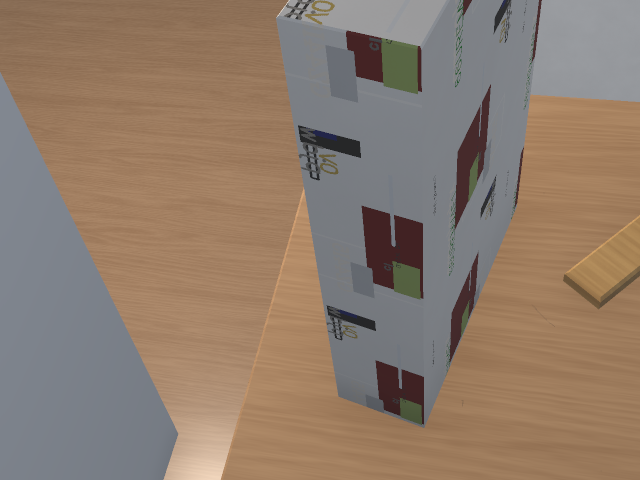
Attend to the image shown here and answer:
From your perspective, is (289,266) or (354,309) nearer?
(354,309)

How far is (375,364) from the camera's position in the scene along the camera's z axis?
497 millimetres

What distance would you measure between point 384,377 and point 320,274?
0.294 ft

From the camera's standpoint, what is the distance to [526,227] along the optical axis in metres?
0.618

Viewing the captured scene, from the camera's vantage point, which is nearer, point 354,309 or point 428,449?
point 354,309

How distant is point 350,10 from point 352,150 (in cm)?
6.2

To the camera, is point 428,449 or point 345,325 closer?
point 345,325

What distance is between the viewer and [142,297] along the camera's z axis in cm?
157.8

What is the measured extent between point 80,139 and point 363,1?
1.608 m

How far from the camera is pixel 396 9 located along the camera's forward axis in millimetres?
319

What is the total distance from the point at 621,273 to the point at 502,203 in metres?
0.090

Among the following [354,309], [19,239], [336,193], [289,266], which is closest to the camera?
[336,193]

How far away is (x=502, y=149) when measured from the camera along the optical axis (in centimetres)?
50.9

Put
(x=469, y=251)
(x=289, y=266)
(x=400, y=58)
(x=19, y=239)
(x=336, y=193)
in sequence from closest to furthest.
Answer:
(x=400, y=58) < (x=336, y=193) < (x=469, y=251) < (x=289, y=266) < (x=19, y=239)

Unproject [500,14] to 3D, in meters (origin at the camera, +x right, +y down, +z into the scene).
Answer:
(0.082, -0.102, 0.405)

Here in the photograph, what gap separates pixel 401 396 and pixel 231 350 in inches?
39.52

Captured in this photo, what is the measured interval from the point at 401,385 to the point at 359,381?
30 mm

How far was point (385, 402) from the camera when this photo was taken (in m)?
0.528

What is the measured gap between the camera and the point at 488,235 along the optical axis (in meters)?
0.550

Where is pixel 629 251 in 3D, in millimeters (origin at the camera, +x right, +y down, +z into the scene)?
(202, 8, 583)

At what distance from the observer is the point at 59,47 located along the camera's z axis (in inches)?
80.24

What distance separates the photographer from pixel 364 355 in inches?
19.45

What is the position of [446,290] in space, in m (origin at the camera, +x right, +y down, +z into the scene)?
(0.067, 0.027, 0.473)
